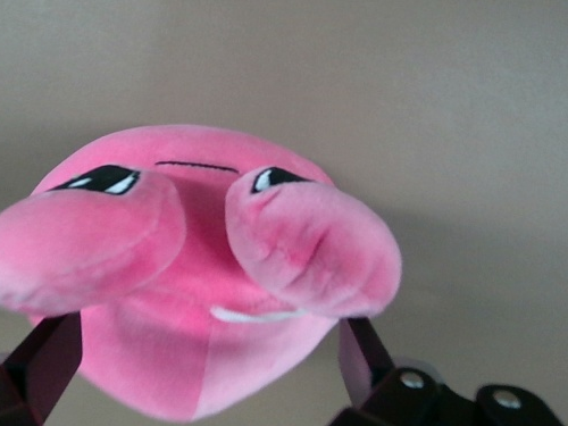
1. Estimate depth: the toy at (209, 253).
The camera is 20.1 cm from the toy at (209, 253).
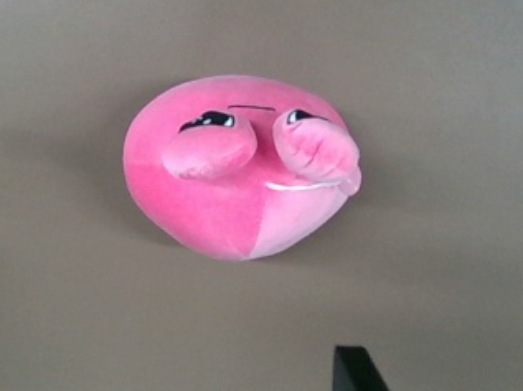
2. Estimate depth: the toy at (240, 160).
The camera is 39.7 cm from the toy at (240, 160).
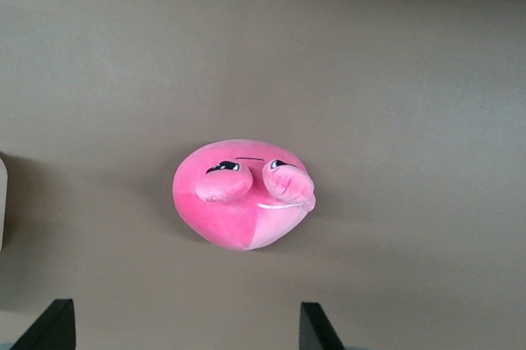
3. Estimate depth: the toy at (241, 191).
The camera is 40.3 cm from the toy at (241, 191).
